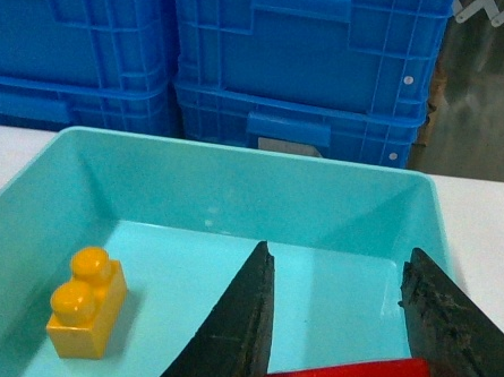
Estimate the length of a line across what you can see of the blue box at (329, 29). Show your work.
Physical size ≈ 30.2 cm
Opposite edges: (180, 41), (447, 20)
Size in the image = √((447 − 180)² + (41 − 20)²) = 268 px
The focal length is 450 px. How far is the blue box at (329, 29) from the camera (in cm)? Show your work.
Depth = focal length × physical size ÷ size in the image = 450 × 30.2 ÷ 268 = 50.7 cm
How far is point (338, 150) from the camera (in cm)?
57.8
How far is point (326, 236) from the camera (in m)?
0.418
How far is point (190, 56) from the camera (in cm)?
54.7
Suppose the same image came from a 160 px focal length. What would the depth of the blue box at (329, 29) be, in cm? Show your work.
Depth = focal length × physical size ÷ size in the image = 160 × 30.2 ÷ 268 = 18.0 cm
